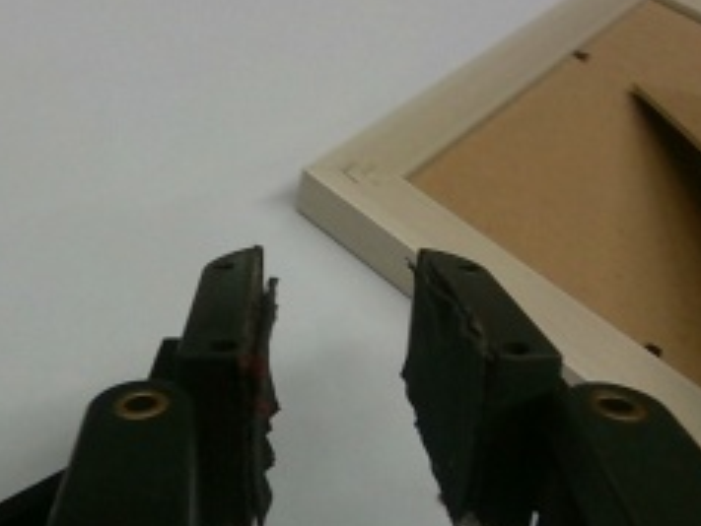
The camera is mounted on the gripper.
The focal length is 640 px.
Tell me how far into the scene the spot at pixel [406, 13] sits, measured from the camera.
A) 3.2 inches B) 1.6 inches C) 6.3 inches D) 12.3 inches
D
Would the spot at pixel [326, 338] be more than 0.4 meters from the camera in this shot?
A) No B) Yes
A
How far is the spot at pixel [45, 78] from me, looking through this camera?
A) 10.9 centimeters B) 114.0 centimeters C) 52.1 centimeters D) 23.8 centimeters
D
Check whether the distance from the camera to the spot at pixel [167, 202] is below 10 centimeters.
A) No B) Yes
A
